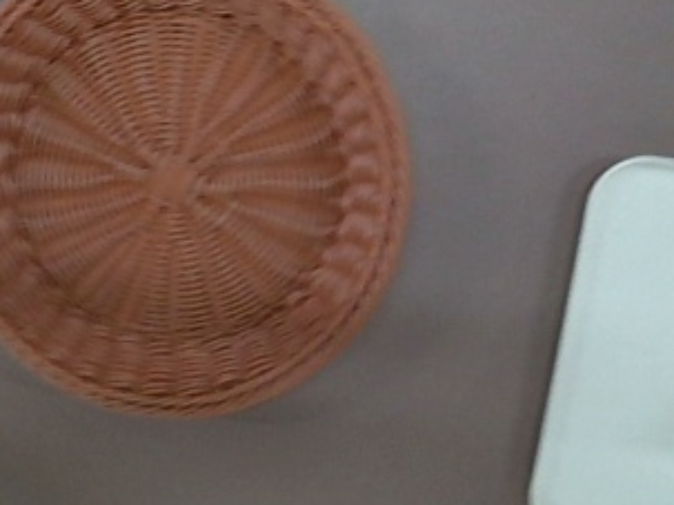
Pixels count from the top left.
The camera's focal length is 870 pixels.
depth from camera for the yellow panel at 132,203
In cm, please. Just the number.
No yellow panel in this image.
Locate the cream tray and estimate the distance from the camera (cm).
663,377, 61.0 centimeters
